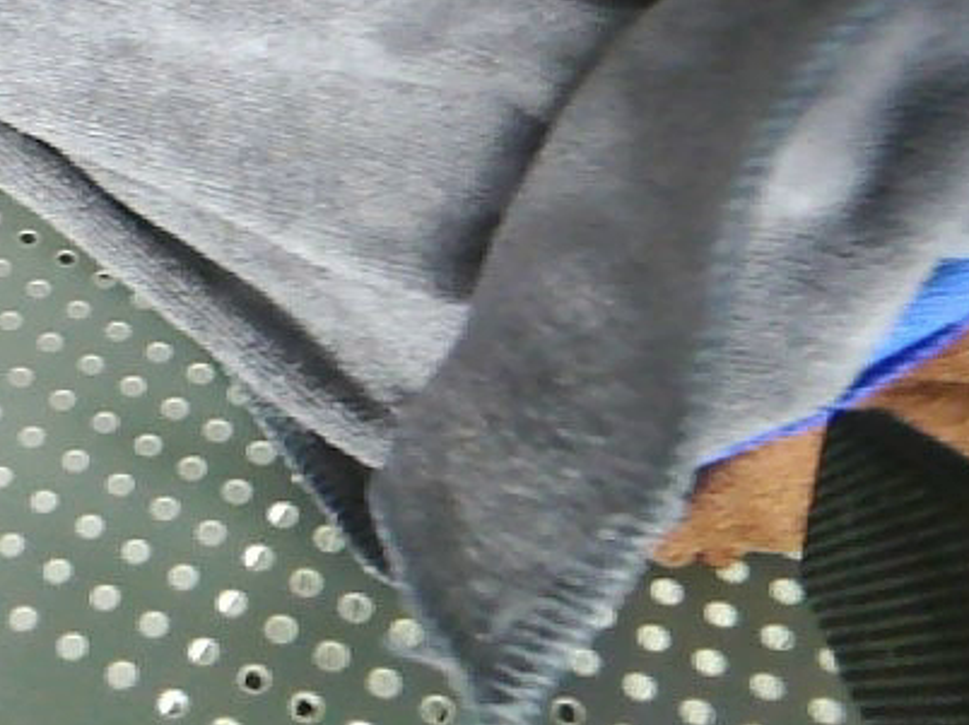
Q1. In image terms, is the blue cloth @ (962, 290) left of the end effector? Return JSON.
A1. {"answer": false}

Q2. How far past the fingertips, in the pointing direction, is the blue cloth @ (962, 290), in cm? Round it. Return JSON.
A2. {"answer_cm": 5}

